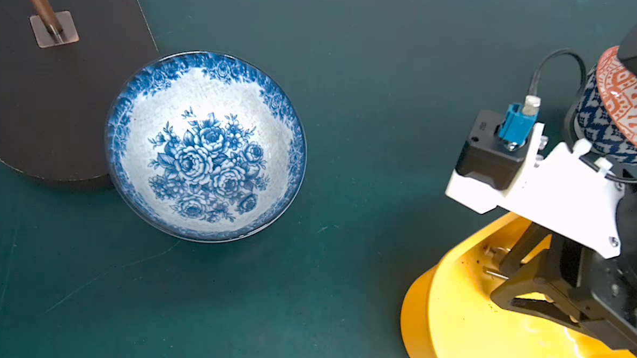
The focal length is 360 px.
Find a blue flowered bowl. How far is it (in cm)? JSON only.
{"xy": [204, 127], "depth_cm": 25.7}
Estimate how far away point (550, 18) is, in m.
0.425
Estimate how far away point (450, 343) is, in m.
0.272
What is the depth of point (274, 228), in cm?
26.7
